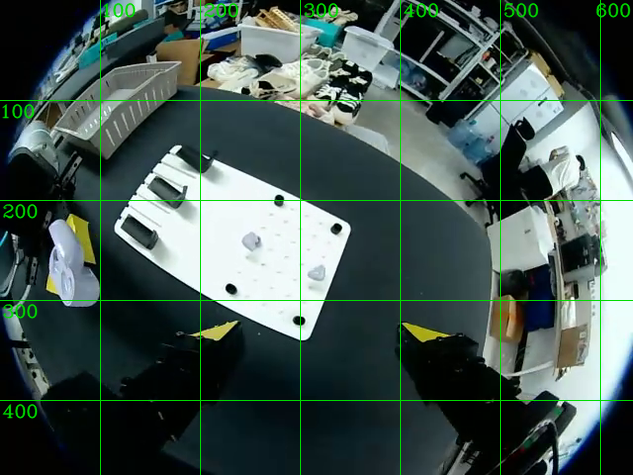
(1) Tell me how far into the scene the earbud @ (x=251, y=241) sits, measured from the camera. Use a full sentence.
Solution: The earbud @ (x=251, y=241) is at a depth of 201 millimeters.
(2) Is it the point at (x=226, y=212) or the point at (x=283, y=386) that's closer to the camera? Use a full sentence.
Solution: Between the point at (x=283, y=386) and the point at (x=226, y=212), the nearer to the camera turns out to be the point at (x=283, y=386).
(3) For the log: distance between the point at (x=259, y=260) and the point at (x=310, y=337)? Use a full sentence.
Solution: The vector from the point at (x=259, y=260) to the point at (x=310, y=337) has a length of 106 millimeters.
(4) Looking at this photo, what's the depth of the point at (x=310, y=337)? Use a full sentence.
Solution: The distance between the camera and the point at (x=310, y=337) comes out to 226 millimeters.
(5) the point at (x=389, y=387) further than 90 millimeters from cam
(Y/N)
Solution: Y
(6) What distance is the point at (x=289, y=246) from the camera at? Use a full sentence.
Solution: The point at (x=289, y=246) lies at roughly 244 millimeters from the camera.
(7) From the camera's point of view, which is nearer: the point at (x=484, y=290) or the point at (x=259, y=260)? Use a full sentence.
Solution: Measured from the camera, the closer of the point at (x=484, y=290) and the point at (x=259, y=260) is the point at (x=259, y=260).
